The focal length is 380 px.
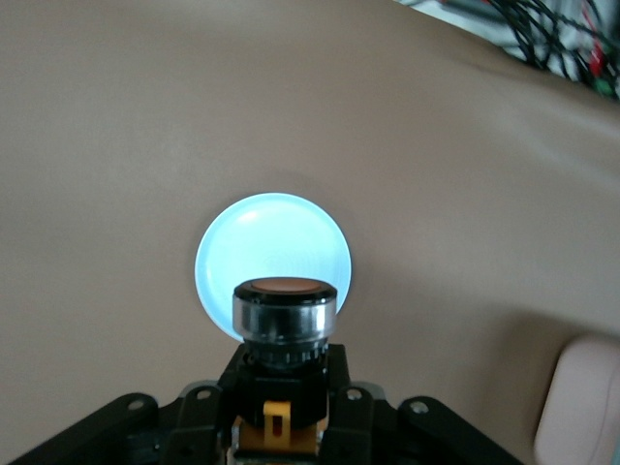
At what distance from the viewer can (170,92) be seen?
0.450 meters

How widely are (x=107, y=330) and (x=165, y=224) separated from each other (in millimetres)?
147

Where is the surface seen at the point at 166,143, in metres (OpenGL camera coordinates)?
(-0.177, 0.112, -0.452)

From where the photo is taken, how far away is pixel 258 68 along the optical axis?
1.508ft

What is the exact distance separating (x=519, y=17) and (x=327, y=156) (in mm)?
305

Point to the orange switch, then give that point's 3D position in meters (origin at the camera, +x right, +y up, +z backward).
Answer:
[284,309], at (-0.009, -0.024, -0.123)

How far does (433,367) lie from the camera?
1.638 feet

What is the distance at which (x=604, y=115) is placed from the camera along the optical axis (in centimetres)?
50.8

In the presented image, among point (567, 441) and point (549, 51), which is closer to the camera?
point (567, 441)

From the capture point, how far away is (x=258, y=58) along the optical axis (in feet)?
1.506

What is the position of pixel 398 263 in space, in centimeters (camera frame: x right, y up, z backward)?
(11.1, -3.6, -48.9)

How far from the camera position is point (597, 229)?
51.6 cm

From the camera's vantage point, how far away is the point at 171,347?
46.1 centimetres

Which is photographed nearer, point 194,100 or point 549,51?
point 194,100

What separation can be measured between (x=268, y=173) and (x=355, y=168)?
10.9 cm

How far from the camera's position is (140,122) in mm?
448

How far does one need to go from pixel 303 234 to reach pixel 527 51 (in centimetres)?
38.1

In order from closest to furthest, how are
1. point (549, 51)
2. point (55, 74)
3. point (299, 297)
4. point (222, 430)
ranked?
point (222, 430) < point (299, 297) < point (55, 74) < point (549, 51)
